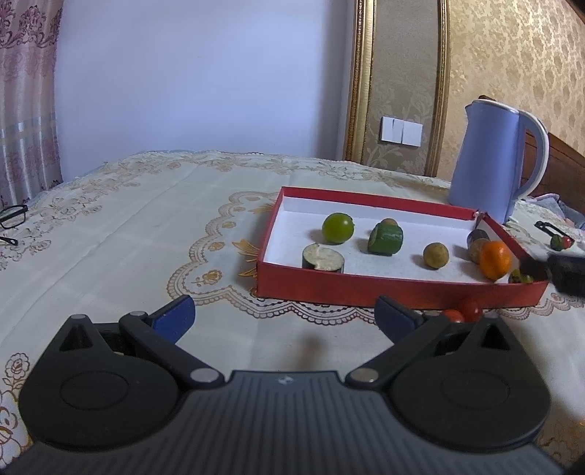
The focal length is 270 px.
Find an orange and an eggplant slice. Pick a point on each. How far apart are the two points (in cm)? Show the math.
Orange: pixel (494, 259), depth ≈ 23.1 cm
Eggplant slice: pixel (323, 257), depth ≈ 21.7 cm
Difference across the image ≈ 19.9 cm
Depth difference = 23.1 - 21.7 = 1.4 cm
Straight-line distance = √(difference across the image² + depth difference²) = √(19.9² + 1.4²) = 19.9 cm
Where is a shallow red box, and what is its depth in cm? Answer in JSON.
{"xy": [366, 291], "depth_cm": 20.0}
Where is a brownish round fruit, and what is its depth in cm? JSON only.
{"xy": [435, 255], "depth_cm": 25.5}
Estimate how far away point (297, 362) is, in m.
0.16
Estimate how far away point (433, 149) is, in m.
0.92
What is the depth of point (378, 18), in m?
0.70
